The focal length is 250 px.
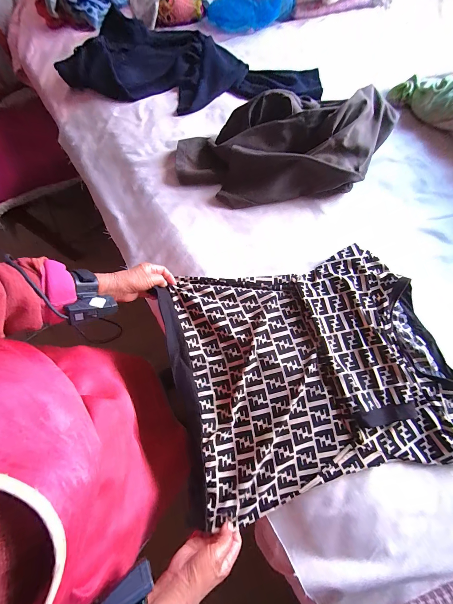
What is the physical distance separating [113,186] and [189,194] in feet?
0.718

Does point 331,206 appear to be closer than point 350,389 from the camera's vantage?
No

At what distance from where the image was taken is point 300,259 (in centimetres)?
53.6

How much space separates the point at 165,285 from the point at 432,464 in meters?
0.567

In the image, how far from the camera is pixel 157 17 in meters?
0.831

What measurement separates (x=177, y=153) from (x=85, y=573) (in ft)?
2.457

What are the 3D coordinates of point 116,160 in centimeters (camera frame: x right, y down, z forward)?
(-29.5, -38.0, 65.8)

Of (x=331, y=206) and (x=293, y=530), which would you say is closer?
(x=293, y=530)

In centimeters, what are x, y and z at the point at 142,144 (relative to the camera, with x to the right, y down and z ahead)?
(-22.3, -42.0, 65.4)

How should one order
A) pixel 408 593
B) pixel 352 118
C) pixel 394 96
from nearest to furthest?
1. pixel 408 593
2. pixel 352 118
3. pixel 394 96

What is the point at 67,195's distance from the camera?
126.4cm

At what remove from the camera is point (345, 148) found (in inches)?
21.72

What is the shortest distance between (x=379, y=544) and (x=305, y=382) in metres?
0.252

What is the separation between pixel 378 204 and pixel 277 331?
1.333 feet

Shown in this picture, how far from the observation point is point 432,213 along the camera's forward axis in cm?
59.9

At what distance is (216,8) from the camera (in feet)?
2.749

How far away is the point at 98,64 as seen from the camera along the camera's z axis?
66.8 centimetres

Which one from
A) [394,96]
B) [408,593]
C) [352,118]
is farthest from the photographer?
[394,96]

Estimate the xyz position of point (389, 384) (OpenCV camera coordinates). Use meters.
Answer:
(0.297, 0.151, 0.448)

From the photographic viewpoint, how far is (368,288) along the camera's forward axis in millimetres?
515

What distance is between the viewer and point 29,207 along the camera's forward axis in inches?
37.85

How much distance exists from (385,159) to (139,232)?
64.8 cm
